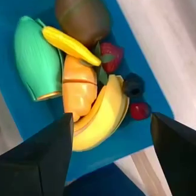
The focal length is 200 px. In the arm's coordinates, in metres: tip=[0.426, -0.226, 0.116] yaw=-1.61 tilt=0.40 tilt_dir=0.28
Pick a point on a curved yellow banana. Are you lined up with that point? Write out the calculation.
Curved yellow banana: at (101, 120)
Spot straight below the gripper: (118, 106)
Error right in the image: about -0.017 m
Error up in the image: about -0.014 m
Image right, in the arm's axes = (cos(yaw), sin(yaw)) = (cos(-1.61), sin(-1.61)) = (-0.039, -0.999)
Image up, in the arm's axes = (-sin(yaw), cos(yaw)) = (0.999, -0.039)
Move = error right * image right + error up * image up = -0.017 * (-0.039, -0.999) + (-0.014) * (0.999, -0.039) = (-0.013, 0.018) m
Goal = tip + move = (0.426, -0.226) + (-0.013, 0.018) = (0.413, -0.208) m
Length of the move = sqrt((-0.013)^2 + 0.018^2) = 0.022 m
Lined up (within 0.02 m)? 0.022 >= 0.02, so no
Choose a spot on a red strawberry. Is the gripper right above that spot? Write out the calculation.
Red strawberry: at (111, 56)
Spot straight below the gripper: (118, 106)
Error right in the image: about -0.007 m
Error up in the image: about 0.051 m
Image right, in the arm's axes = (cos(yaw), sin(yaw)) = (cos(-1.61), sin(-1.61)) = (-0.039, -0.999)
Image up, in the arm's axes = (-sin(yaw), cos(yaw)) = (0.999, -0.039)
Move = error right * image right + error up * image up = -0.007 * (-0.039, -0.999) + 0.051 * (0.999, -0.039) = (0.051, 0.005) m
Goal = tip + move = (0.426, -0.226) + (0.051, 0.005) = (0.477, -0.221) m
Length of the move = sqrt(0.051^2 + 0.005^2) = 0.051 m
Lined up (within 0.02 m)? 0.051 >= 0.02, so no
